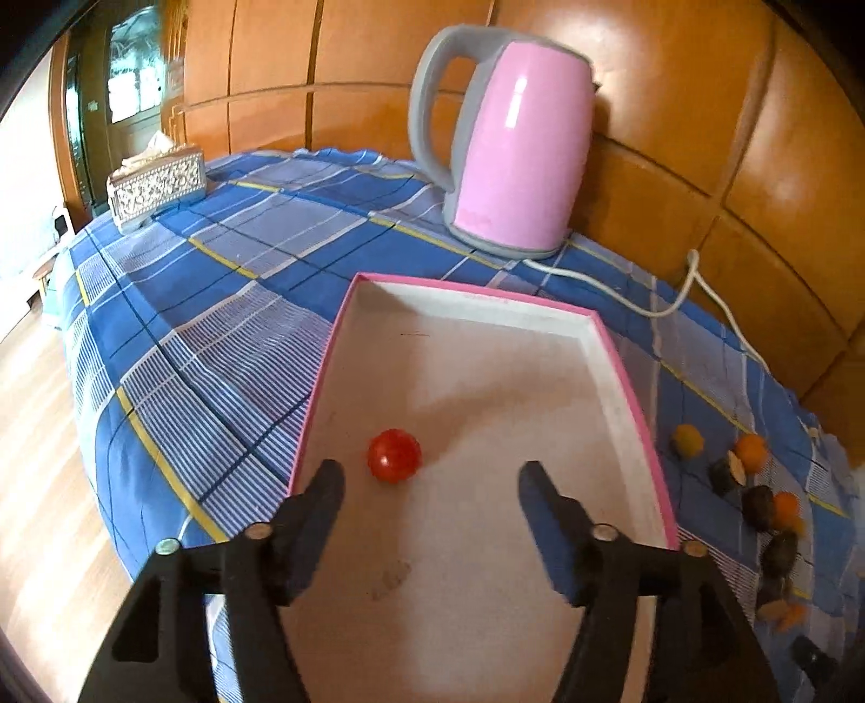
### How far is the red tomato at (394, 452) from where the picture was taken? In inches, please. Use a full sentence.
In this image, the depth of the red tomato at (394, 452) is roughly 5.7 inches.

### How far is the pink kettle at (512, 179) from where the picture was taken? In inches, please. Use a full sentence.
In this image, the depth of the pink kettle at (512, 179) is roughly 10.3 inches.

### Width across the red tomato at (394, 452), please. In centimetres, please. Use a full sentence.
Side to side, the width of the red tomato at (394, 452) is about 2.6 centimetres.

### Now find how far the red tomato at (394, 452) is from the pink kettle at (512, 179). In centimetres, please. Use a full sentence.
A string stretched from the pink kettle at (512, 179) to the red tomato at (394, 452) would measure 26.2 centimetres.

